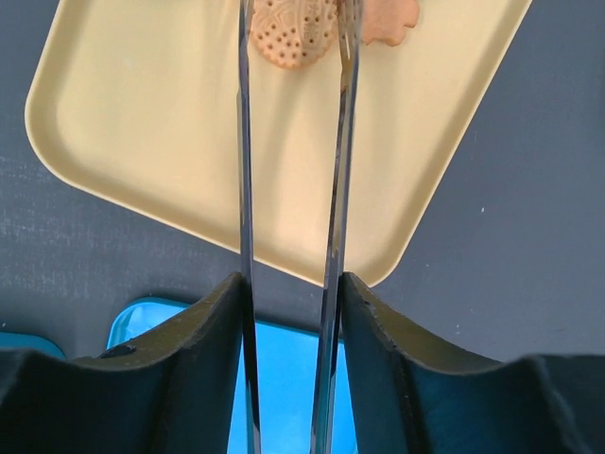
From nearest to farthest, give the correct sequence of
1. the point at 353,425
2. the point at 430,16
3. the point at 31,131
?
the point at 31,131 < the point at 430,16 < the point at 353,425

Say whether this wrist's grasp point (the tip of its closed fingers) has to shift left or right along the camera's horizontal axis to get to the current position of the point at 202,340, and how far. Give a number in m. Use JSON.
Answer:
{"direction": "left", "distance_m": 0.018}

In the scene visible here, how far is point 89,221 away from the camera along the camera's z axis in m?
0.213

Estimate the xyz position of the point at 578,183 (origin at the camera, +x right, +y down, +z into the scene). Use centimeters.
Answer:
(18.8, -3.2, 25.0)

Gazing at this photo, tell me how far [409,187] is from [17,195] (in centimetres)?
22.8

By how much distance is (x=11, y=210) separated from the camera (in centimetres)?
20.6

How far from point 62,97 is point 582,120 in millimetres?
315

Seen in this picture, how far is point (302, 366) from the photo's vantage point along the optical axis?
0.251 meters

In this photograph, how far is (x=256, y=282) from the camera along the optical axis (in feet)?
0.768

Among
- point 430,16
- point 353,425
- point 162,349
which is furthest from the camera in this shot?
point 353,425

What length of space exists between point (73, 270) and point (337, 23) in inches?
8.15

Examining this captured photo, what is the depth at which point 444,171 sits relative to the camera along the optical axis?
0.769ft

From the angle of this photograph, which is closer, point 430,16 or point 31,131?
point 31,131

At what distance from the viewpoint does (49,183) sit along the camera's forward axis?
0.205 meters

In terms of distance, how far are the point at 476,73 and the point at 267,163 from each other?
0.136 metres

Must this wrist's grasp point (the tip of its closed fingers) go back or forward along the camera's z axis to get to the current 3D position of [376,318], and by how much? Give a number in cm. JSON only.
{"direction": "back", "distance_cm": 5.2}

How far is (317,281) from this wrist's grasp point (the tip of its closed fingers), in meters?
0.085

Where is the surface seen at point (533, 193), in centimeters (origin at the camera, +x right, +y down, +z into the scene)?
(15.6, -2.5, 24.7)

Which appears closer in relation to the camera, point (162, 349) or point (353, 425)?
point (162, 349)

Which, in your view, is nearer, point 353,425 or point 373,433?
point 373,433

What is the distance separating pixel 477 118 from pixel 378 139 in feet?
0.218

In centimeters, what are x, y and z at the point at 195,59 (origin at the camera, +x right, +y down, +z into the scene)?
(-5.8, -9.3, 20.0)

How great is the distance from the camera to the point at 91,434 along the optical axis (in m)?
0.043

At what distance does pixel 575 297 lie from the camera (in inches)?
10.62

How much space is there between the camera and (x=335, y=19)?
20.0 centimetres

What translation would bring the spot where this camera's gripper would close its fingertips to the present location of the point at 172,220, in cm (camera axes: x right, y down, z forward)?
(-7.1, -2.5, 6.4)

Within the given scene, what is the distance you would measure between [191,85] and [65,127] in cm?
7.1
